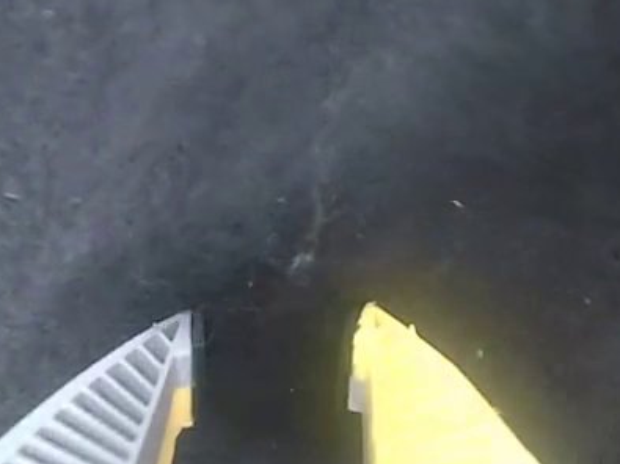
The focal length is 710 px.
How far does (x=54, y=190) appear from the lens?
0.297 ft

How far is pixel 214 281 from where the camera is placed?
9.7cm

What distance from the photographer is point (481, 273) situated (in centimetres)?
9.9

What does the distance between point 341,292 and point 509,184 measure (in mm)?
27

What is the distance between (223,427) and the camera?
105 mm

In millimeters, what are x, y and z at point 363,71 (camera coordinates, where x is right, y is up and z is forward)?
(7, 20, 89)

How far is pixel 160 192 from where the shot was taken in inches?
3.61

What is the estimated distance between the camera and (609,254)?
100 mm

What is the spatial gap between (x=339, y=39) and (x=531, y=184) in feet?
0.105

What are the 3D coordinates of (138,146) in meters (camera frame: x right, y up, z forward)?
(-0.022, 0.011, 0.089)

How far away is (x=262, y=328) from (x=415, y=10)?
47mm

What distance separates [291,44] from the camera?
8.7cm

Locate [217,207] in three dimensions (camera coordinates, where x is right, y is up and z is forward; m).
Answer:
(-0.012, 0.003, 0.093)

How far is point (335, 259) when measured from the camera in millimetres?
97

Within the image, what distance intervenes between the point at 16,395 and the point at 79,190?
1.27 inches

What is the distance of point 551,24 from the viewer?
89 millimetres

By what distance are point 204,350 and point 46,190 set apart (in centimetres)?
3.1

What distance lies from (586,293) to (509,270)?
0.012 m
